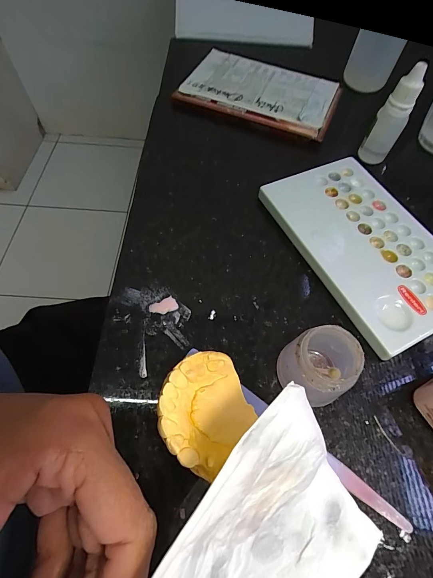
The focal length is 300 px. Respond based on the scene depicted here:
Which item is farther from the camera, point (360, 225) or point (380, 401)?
point (360, 225)

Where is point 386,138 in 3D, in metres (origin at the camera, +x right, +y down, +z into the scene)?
(0.145, -0.129, 0.259)

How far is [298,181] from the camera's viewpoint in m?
0.250

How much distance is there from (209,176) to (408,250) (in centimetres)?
16.4

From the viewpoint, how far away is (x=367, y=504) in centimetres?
15.4

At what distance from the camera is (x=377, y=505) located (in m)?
0.153

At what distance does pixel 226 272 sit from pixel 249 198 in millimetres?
77

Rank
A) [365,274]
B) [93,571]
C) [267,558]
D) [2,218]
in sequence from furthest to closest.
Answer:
[2,218] > [365,274] > [267,558] > [93,571]

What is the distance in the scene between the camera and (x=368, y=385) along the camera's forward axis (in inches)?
7.21

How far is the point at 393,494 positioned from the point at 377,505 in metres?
0.012

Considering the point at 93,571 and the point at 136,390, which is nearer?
the point at 93,571

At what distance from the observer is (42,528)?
0.422 ft

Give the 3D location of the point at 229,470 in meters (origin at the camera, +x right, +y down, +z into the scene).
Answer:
(0.004, 0.063, 0.105)

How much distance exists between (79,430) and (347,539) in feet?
0.443

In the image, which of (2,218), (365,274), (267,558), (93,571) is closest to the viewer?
(93,571)

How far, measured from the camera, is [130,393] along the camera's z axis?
6.91 inches

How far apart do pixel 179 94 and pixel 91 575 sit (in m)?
0.355

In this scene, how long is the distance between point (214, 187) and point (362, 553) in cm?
24.5

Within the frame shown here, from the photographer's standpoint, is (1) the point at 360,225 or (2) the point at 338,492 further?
(1) the point at 360,225

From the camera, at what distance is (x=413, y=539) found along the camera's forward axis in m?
0.149

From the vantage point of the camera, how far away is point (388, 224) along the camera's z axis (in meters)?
0.232

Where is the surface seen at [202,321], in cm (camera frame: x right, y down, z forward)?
(-0.9, 2.1, 19.8)

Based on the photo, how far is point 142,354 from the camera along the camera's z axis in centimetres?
18.6
